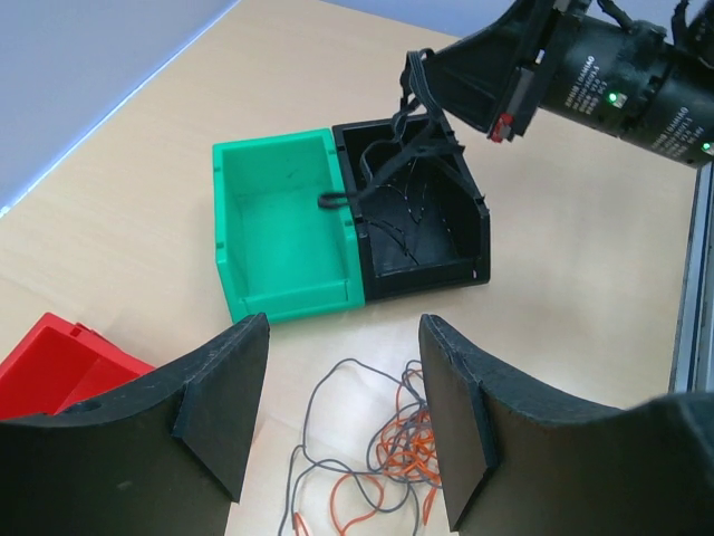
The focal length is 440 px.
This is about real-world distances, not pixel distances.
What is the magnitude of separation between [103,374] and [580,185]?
1.770 feet

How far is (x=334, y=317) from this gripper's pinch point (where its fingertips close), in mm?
278

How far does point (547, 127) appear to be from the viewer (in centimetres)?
55.5

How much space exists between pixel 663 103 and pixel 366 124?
0.864 ft

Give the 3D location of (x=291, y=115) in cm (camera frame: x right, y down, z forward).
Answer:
(-9.0, -20.7, 56.9)

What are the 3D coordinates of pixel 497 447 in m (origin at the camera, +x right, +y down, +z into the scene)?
(0.021, 0.027, 0.067)

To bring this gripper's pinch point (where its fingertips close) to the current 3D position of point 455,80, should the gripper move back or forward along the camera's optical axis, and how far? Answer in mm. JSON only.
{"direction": "forward", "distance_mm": 157}

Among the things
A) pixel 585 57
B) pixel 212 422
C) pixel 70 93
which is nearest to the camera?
pixel 212 422

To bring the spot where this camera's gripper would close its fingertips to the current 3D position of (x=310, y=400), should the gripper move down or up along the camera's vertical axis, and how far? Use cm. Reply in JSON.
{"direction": "down", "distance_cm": 9.5}

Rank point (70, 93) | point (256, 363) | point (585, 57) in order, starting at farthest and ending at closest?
point (70, 93)
point (585, 57)
point (256, 363)

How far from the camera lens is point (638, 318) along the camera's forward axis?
1.387ft

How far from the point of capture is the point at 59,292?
44.1 cm

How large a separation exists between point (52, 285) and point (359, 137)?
351mm

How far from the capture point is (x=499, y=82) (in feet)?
0.943

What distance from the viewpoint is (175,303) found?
0.434 m

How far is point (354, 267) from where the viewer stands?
1.270 ft

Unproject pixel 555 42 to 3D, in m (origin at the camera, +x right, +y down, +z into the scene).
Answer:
(0.114, -0.135, 0.252)

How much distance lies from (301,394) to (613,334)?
0.300 meters

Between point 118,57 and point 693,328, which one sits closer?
point 693,328

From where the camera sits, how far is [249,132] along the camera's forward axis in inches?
21.81

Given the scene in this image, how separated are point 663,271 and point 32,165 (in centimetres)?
71.4

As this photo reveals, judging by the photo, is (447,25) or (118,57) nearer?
(118,57)

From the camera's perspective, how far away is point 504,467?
2.48 inches

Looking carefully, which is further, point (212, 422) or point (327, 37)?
point (327, 37)

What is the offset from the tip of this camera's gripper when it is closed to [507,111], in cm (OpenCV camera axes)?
(10.3, -12.4, 13.7)

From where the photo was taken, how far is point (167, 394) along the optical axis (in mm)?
78
